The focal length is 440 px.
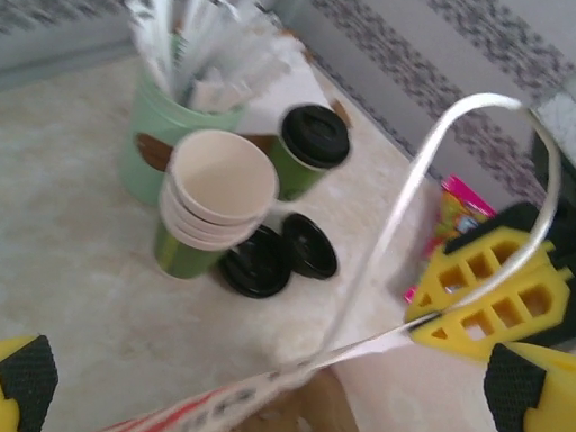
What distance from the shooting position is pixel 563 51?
2.023 ft

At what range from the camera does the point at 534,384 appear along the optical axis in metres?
0.083

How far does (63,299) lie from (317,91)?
1.475 ft

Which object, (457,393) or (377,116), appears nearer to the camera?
(457,393)

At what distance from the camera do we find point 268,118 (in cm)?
58.3

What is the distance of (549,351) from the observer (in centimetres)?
8.9

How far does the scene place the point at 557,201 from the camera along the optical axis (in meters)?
0.165

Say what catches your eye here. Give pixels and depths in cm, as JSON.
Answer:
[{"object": "takeout coffee", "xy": [308, 146], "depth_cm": 47.6}, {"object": "stacked cups", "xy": [213, 197], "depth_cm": 43.3}]

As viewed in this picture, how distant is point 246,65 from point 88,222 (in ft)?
0.743

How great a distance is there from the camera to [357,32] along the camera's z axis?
2.585 feet

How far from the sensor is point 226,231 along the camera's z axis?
0.356 metres

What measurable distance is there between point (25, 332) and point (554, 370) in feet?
1.335

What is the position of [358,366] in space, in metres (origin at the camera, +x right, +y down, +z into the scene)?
(0.077, 0.165, 0.497)

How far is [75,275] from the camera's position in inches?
16.36

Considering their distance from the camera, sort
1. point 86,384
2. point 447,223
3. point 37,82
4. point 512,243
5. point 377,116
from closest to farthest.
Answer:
point 512,243
point 86,384
point 37,82
point 447,223
point 377,116

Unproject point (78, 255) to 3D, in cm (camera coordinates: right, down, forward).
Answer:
(-20.6, 3.9, 42.6)

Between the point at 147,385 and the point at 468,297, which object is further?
the point at 147,385

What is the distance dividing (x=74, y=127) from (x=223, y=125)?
0.699ft
